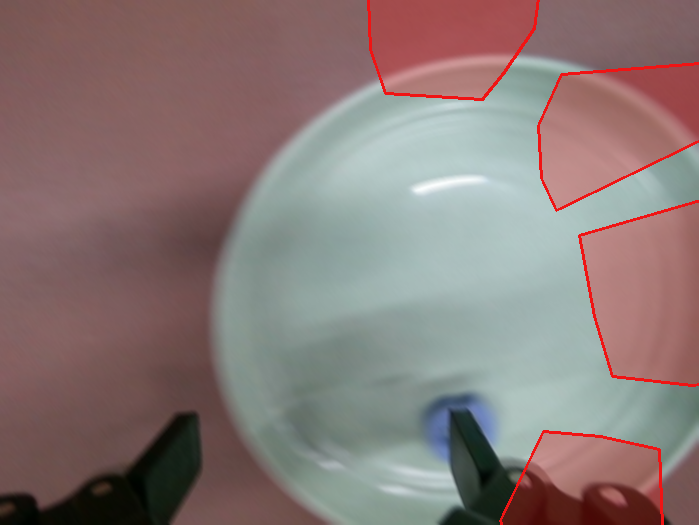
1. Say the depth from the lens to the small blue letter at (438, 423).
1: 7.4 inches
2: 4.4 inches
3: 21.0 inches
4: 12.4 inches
1
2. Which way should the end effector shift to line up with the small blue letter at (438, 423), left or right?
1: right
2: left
1
